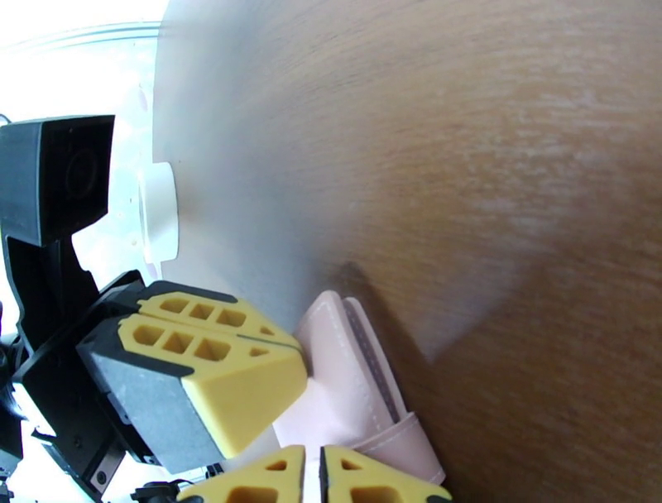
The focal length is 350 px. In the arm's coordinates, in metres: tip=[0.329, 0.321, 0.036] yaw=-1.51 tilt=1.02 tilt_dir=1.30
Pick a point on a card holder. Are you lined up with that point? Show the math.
Card holder: at (352, 389)
Going straight down, the gripper lands at: (348, 442)
Offset right in the image ≈ -0.002 m
Offset up in the image ≈ 0.016 m
Image right, in the arm's axes = (cos(yaw), sin(yaw)) = (cos(-1.51), sin(-1.51)) = (0.061, -0.998)
Image up, in the arm's axes = (-sin(yaw), cos(yaw)) = (0.998, 0.061)
Move = offset right · image right + offset up · image up = -0.002 · (0.061, -0.998) + 0.016 · (0.998, 0.061) = (0.016, 0.003) m
Target = tip + move = (0.329, 0.321) + (0.016, 0.003) = (0.345, 0.324) m
Distance to move = √(0.016² + 0.003²) = 0.016 m
Lined up (within 0.02 m)? 0.016 < 0.02, so yes
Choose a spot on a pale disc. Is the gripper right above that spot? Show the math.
Pale disc: at (160, 211)
Going straight down, the gripper lands at: (348, 442)
Offset right in the image ≈ -0.305 m
Offset up in the image ≈ 0.068 m
Image right, in the arm's axes = (cos(yaw), sin(yaw)) = (cos(-1.51), sin(-1.51)) = (0.061, -0.998)
Image up, in the arm's axes = (-sin(yaw), cos(yaw)) = (0.998, 0.061)
Move = offset right · image right + offset up · image up = -0.305 · (0.061, -0.998) + 0.068 · (0.998, 0.061) = (0.049, 0.309) m
Target = tip + move = (0.329, 0.321) + (0.049, 0.309) = (0.378, 0.630) m
Distance to move = √(0.049² + 0.309²) = 0.313 m
Lined up (within 0.02 m)? 0.313 ≥ 0.02, so no
